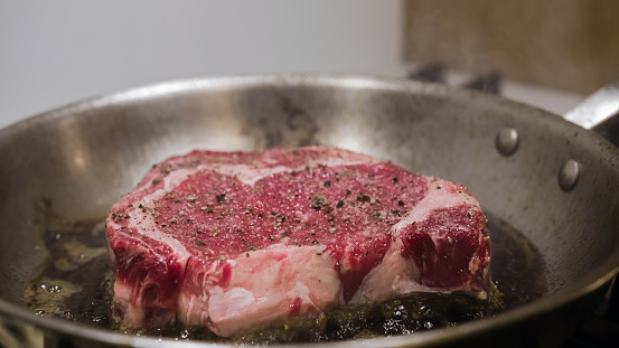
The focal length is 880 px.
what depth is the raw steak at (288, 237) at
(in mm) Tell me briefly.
Roughly 351mm from the viewpoint.

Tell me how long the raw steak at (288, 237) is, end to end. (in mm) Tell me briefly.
I make the raw steak at (288, 237) about 150mm.

